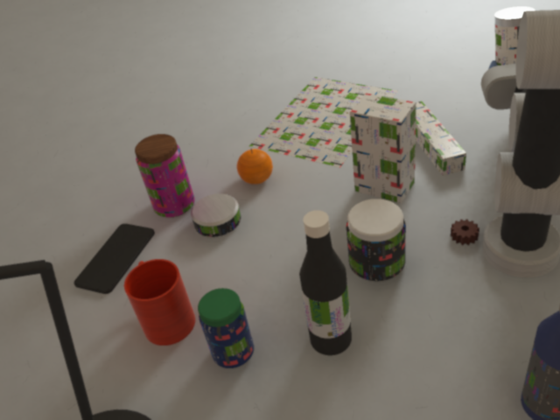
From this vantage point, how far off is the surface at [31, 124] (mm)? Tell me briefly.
The depth is 1434 millimeters.

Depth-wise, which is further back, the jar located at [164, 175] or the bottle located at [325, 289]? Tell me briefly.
The jar, it's more distant.

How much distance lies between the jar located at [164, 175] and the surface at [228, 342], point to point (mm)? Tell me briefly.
roughly 360 millimeters

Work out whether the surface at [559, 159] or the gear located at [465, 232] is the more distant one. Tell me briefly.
The gear located at [465, 232].

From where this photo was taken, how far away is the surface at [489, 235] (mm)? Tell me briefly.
Looks like 919 millimeters.

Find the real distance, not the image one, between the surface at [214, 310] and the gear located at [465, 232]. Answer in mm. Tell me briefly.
Straight line: 427 millimeters.

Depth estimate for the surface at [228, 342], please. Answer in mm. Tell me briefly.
Roughly 798 millimeters.

